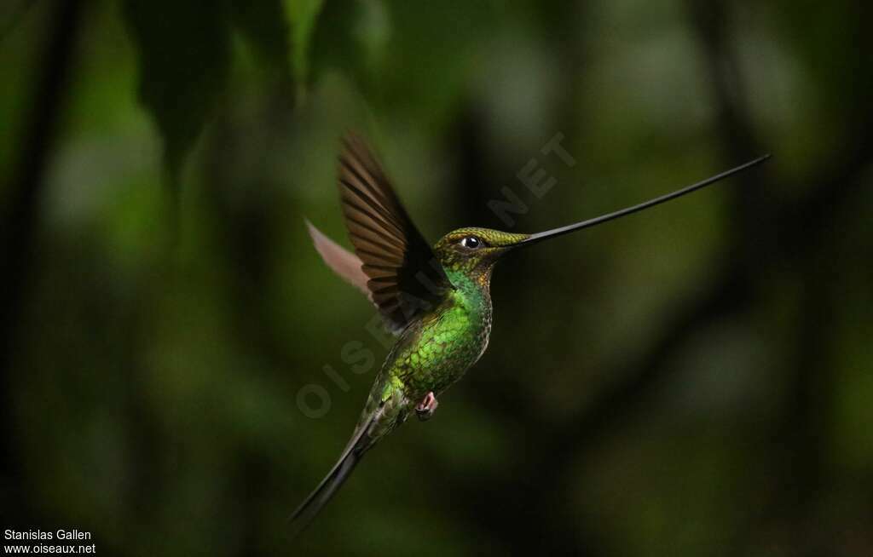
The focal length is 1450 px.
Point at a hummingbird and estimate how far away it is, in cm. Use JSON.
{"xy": [419, 297], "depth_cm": 52.7}
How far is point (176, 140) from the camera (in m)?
0.538
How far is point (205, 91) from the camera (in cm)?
54.1
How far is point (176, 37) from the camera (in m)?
0.543
